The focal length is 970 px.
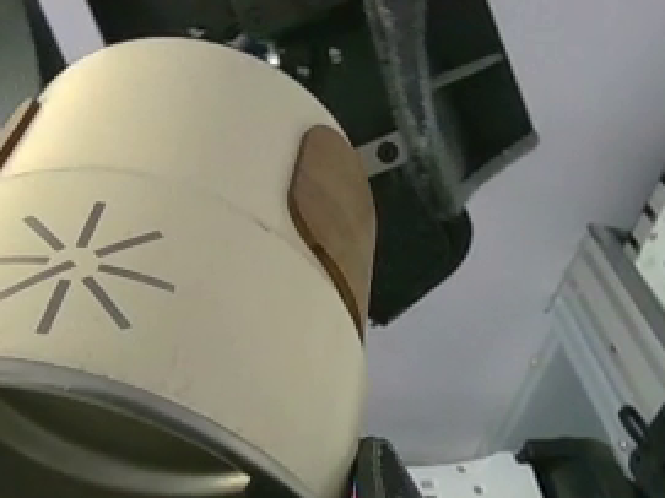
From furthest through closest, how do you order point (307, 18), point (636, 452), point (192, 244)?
1. point (636, 452)
2. point (307, 18)
3. point (192, 244)

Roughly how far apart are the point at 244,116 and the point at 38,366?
0.198 ft

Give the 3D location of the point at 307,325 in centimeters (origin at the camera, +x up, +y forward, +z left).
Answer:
(-1.0, 12.4, 0.3)

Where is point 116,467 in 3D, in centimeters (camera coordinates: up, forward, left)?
(-3.6, 15.8, 3.6)

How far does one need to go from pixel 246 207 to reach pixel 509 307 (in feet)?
2.47

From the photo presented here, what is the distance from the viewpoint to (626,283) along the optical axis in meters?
0.76

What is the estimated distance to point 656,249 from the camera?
73.6 cm

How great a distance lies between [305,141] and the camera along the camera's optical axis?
152 mm

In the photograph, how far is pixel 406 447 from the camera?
0.95 m

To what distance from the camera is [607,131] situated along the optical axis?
2.523 feet

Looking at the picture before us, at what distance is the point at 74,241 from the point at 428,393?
0.81 meters

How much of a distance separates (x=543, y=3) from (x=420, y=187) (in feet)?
1.83

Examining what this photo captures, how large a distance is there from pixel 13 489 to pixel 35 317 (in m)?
0.06

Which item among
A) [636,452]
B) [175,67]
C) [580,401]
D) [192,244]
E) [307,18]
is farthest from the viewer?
[580,401]

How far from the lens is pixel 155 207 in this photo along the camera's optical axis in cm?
12.3

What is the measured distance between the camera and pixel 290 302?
12.4cm

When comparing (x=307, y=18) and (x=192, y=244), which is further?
(x=307, y=18)

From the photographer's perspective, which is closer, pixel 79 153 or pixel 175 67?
pixel 79 153

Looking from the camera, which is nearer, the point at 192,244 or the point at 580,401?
the point at 192,244

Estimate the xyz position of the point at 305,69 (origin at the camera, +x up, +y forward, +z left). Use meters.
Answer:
(0.048, 0.265, 0.007)

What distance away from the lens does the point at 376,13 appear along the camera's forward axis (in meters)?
0.21

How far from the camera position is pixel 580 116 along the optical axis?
2.484ft

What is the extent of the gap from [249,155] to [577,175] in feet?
2.24
